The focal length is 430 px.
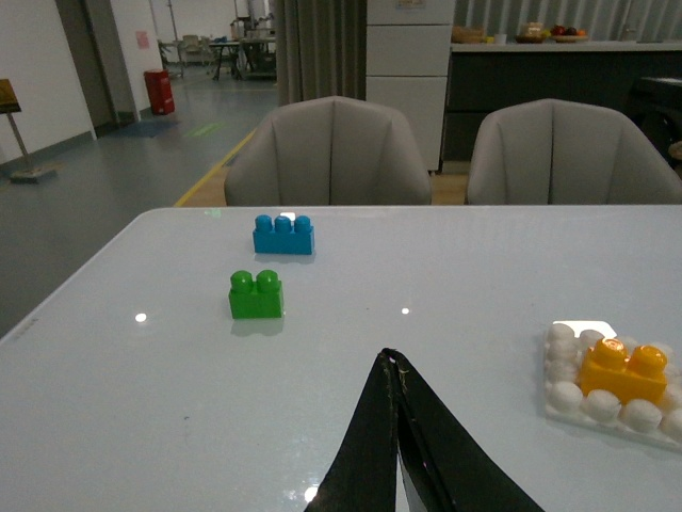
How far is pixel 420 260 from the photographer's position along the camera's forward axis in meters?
0.679

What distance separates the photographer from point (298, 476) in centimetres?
35.6

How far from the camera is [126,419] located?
413mm

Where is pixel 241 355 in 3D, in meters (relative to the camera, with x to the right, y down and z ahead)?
(-0.114, 0.107, 0.487)

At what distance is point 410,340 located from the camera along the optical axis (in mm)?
509

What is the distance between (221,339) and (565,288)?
1.560ft

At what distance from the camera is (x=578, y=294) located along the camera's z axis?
0.588m

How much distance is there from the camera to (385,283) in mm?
619

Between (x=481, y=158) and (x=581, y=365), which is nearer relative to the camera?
(x=581, y=365)

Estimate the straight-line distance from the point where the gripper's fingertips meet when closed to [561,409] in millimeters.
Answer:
381

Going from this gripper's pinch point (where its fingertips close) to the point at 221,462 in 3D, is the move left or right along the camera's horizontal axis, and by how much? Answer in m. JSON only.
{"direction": "left", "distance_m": 0.114}

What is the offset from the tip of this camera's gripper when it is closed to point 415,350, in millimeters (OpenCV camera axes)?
(77, 81, 392)

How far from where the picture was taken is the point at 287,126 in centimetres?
100.8

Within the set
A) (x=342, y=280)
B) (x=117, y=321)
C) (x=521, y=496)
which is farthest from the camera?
(x=342, y=280)

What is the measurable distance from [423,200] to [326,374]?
60.5cm

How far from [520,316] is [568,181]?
616mm

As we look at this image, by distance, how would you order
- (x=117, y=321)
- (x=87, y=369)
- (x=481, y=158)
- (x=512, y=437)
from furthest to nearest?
1. (x=481, y=158)
2. (x=117, y=321)
3. (x=87, y=369)
4. (x=512, y=437)

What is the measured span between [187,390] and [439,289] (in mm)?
355

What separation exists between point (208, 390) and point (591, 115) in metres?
1.042

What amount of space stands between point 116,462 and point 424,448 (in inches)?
15.68

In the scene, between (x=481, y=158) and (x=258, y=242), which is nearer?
(x=258, y=242)

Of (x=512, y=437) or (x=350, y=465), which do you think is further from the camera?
(x=512, y=437)

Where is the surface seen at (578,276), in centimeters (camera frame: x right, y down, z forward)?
(35.2, 2.2, 62.7)

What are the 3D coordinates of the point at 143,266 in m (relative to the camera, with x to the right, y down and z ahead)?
(-0.315, 0.006, 0.676)

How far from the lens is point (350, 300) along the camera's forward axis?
0.583 metres

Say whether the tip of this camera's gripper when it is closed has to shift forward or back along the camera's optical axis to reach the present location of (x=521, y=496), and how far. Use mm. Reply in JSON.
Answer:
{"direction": "back", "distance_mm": 41}

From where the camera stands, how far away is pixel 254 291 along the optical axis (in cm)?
52.5
